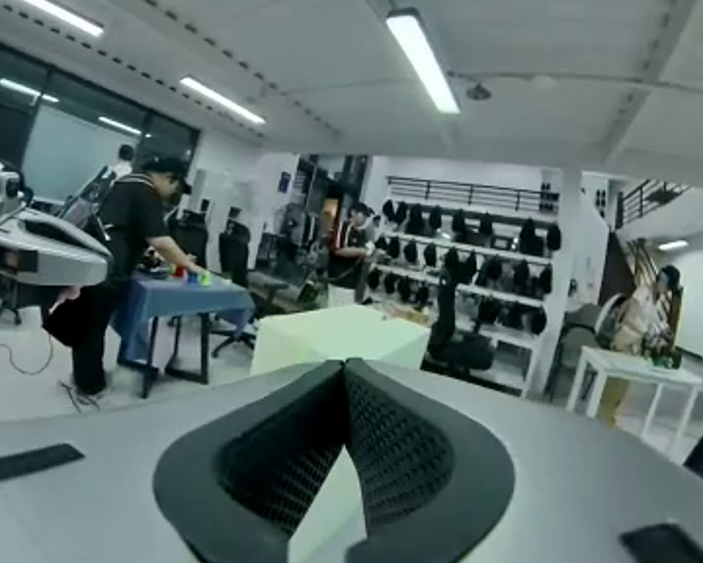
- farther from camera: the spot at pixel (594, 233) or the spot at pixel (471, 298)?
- the spot at pixel (594, 233)
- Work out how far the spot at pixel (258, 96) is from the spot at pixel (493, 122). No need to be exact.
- 2.9 meters
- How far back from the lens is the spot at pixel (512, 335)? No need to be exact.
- 2.9 meters
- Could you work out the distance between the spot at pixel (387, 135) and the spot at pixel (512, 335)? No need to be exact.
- 3.1 meters
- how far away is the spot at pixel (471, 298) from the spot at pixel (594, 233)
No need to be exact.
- 3.3 meters
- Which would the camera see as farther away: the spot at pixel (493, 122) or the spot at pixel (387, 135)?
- the spot at pixel (387, 135)
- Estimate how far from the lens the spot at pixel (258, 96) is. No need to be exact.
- 3.2 meters
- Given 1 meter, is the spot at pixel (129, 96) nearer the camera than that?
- no
